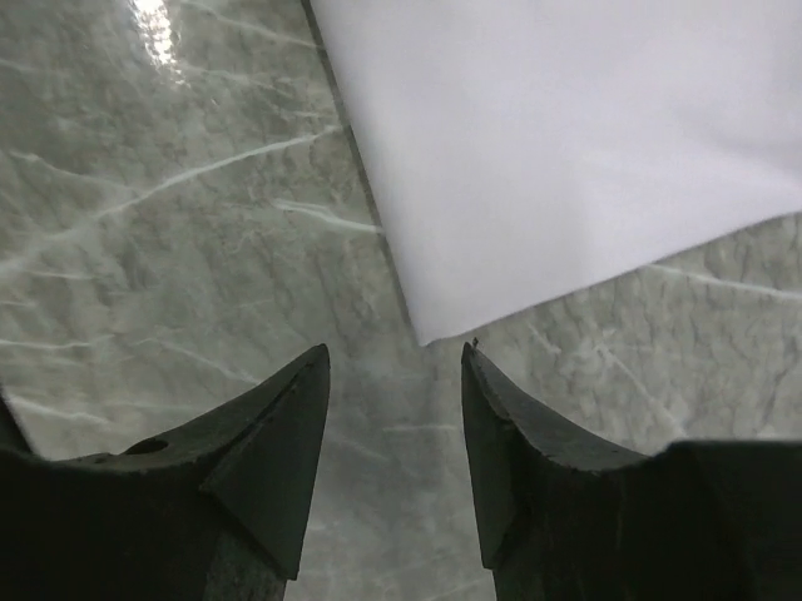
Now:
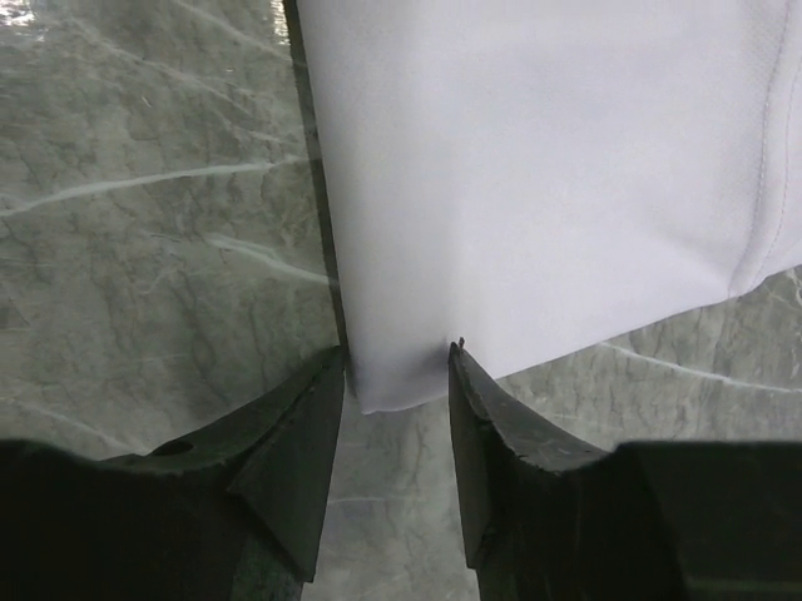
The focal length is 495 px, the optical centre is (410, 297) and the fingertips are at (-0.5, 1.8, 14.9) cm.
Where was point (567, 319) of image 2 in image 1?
[615, 246]
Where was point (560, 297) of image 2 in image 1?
[602, 224]
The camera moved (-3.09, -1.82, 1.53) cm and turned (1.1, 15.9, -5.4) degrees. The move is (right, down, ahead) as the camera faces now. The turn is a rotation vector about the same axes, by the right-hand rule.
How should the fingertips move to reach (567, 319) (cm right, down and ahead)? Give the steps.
Match in image 1: (615, 246)
Lens distortion: small
Corrected for the turn = (615, 246) rotated by (-1.1, -15.9, 5.4) degrees = (470, 271)
Shift in x = 470 - 567 = -97 px
Pixels from centre = 470 - 410 = 60 px
Depth = (focal length * move right - pixels from centre * move ahead) / shift = (495 * (-3.09) - 60 * 1.53) / (-97) = (-1529.55 - 91.8) / (-97) = -1621.35 / (-97) = 16.7 cm
Right of the camera = (x - centre x) * depth / focal length = (567 - 410) * 16.7 / 495 = 5.3 cm
Down from the camera = (y - centre y) * depth / focal length = (319 - 297) * 16.7 / 495 = 0.7 cm
From the fingertips = (right, down, depth) - fingertips = (5.3, 0.7, 16.7) - (-0.5, 1.8, 14.9) = (5.8, -1.1, 1.8) cm
Is that point where the fingertips would close? no
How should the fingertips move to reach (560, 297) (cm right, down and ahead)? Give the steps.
Match in image 1: (602, 224)
Lens distortion: small
Corrected for the turn = (602, 224) rotated by (-1.1, -15.9, 5.4) degrees = (461, 249)
Shift in x = 461 - 560 = -99 px
Pixels from centre = 461 - 410 = 51 px
Depth = (focal length * move right - pixels from centre * move ahead) / shift = (495 * (-3.09) - 51 * 1.53) / (-99) = (-1529.55 - 78.03) / (-99) = -1607.58 / (-99) = 16.2 cm
Right of the camera = (x - centre x) * depth / focal length = (560 - 410) * 16.2 / 495 = 4.9 cm
Down from the camera = (y - centre y) * depth / focal length = (297 - 297) * 16.2 / 495 = 0.0 cm
From the fingertips = (right, down, depth) - fingertips = (4.9, 0.0, 16.2) - (-0.5, 1.8, 14.9) = (5.4, -1.8, 1.3) cm
Is that point where the fingertips would close? no
